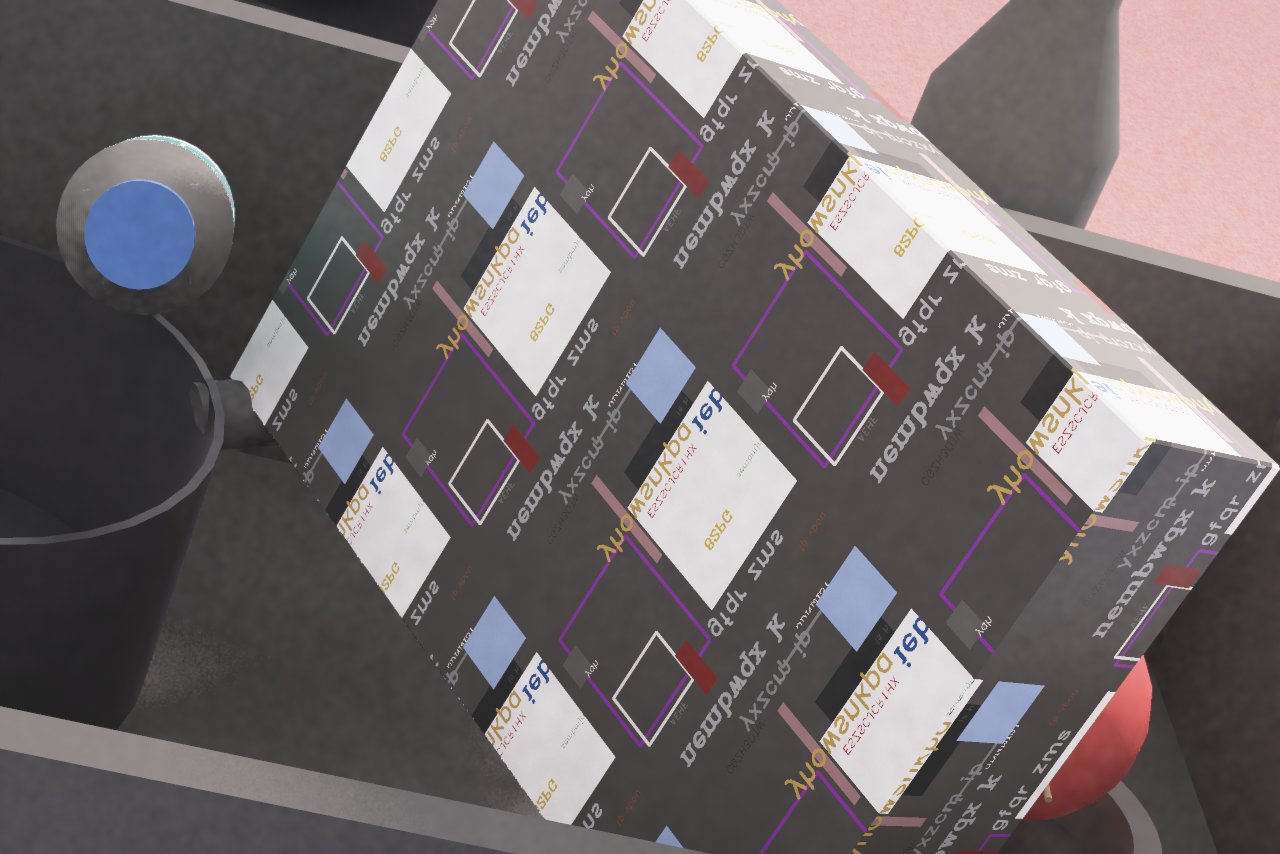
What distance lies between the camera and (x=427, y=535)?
786 mm

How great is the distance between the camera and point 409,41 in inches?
87.61

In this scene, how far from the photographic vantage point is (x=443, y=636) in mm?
775

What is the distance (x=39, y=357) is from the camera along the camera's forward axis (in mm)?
902

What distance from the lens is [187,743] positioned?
85.6 centimetres

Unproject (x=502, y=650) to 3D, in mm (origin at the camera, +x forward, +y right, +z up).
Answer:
(757, -38, -62)

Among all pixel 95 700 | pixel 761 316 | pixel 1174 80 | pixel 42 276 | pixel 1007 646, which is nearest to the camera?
pixel 1007 646

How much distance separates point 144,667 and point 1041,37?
390 millimetres

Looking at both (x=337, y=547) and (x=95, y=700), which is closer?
(x=95, y=700)

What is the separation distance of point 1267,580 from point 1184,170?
10.119 ft

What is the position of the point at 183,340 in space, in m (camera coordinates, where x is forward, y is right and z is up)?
(0.869, -0.145, 0.028)

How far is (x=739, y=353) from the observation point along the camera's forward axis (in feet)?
2.32

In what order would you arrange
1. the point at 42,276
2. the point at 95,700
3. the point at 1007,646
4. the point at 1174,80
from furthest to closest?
the point at 1174,80 > the point at 42,276 > the point at 95,700 > the point at 1007,646

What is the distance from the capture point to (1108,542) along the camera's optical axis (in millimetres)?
634

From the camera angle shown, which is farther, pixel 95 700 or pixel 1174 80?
pixel 1174 80

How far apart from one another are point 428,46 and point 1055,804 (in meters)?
0.32

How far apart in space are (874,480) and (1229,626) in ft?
1.28

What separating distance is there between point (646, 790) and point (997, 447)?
13.9 cm

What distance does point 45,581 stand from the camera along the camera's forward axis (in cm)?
76.9

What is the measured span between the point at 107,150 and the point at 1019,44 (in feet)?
1.16

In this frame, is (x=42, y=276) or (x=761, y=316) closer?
(x=761, y=316)

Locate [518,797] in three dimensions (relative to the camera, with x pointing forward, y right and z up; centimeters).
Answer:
(88.6, -3.9, -12.0)

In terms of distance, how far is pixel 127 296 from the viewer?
0.79m
